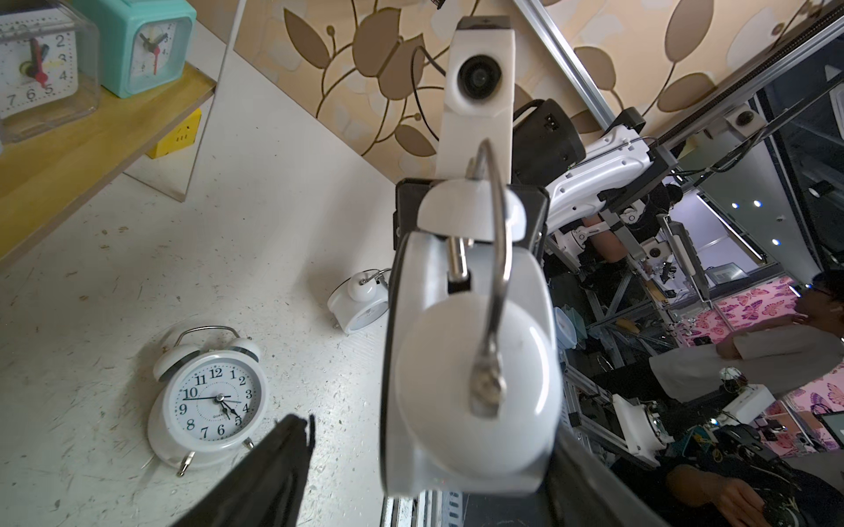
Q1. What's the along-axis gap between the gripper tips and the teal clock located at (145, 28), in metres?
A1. 0.168 m

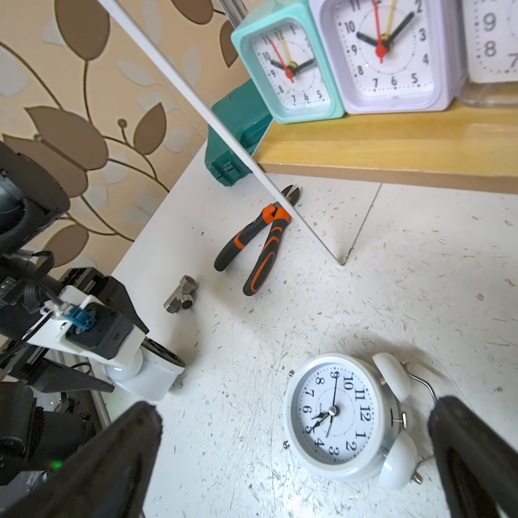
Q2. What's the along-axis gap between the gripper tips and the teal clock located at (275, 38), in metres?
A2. 0.129 m

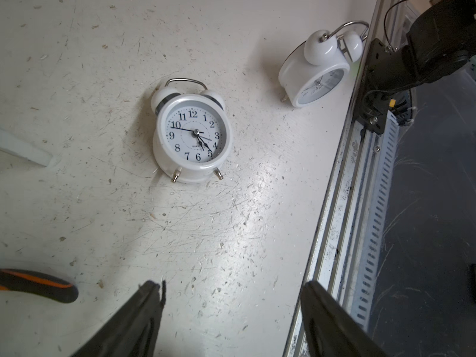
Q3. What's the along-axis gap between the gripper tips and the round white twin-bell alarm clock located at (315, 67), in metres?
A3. 0.207 m

